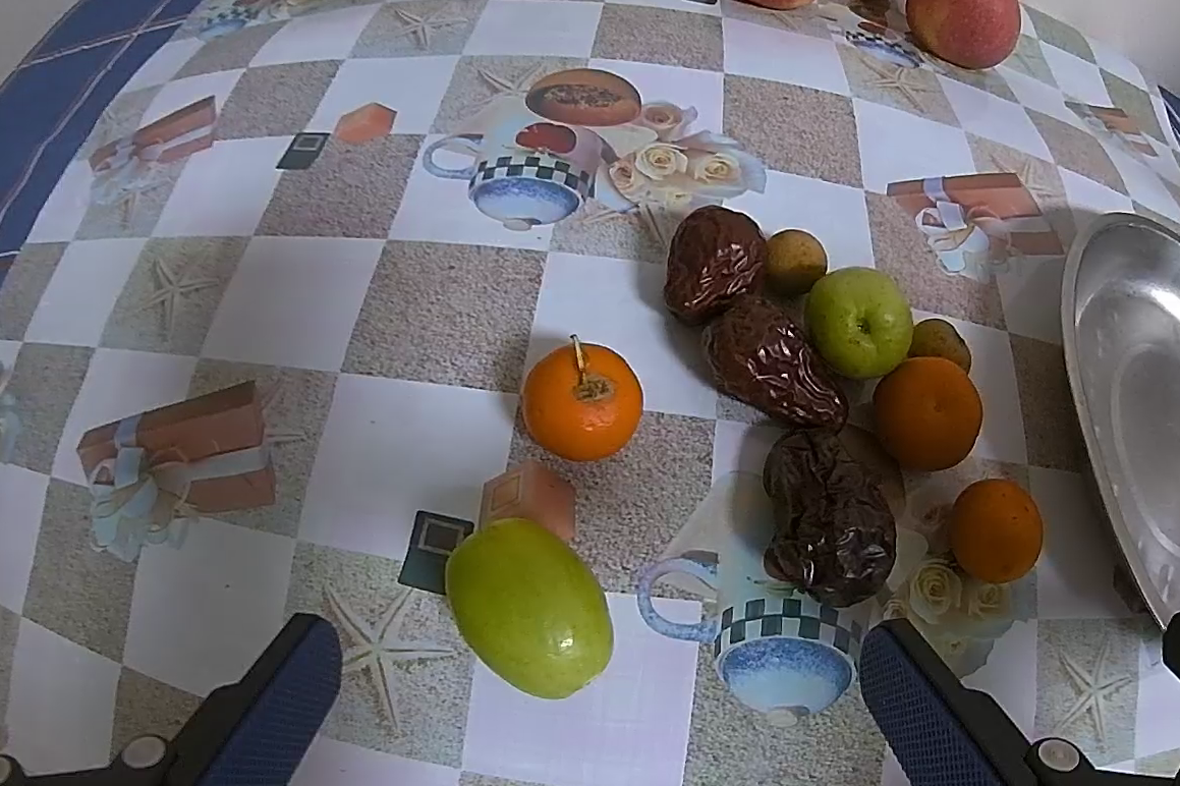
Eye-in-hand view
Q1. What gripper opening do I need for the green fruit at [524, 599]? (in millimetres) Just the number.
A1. 49

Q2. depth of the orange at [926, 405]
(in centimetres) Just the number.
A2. 18.1

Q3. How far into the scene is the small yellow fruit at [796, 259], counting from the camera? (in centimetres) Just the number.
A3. 21.2

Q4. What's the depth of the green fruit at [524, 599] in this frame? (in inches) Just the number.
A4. 6.0

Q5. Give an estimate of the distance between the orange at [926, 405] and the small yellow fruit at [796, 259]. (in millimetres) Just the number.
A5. 71

